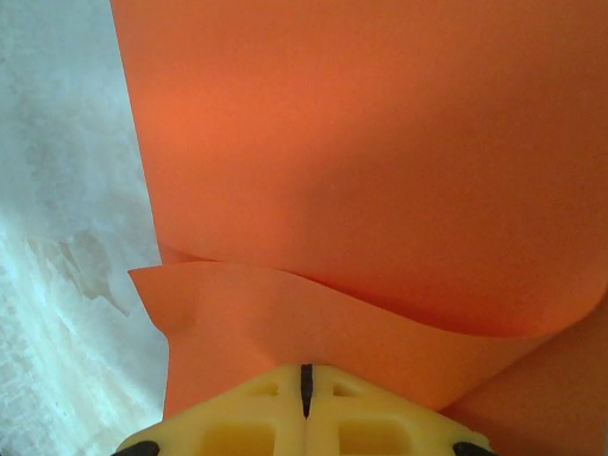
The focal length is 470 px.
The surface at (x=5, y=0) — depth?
about 14.1 centimeters
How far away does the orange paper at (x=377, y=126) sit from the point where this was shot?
about 6.8 centimeters
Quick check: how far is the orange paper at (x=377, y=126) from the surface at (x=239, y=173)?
about 3.3 centimeters
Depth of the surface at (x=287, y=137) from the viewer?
about 8.0 centimeters
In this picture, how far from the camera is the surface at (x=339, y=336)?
about 8.5 centimeters
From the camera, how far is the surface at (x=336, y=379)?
about 8.4 centimeters
